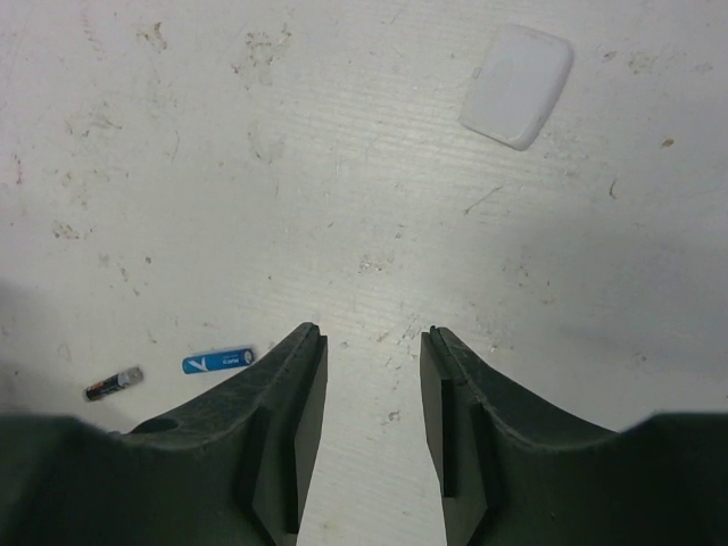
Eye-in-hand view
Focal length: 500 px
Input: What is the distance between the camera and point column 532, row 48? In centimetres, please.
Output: 21.9 cm.
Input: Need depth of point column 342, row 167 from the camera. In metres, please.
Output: 0.255 m.
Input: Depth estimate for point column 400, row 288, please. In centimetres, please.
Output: 25.3 cm.
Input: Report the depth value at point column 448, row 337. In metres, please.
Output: 0.131 m.
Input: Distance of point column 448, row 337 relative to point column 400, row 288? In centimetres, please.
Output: 12.3 cm.
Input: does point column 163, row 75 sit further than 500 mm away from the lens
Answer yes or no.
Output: No.
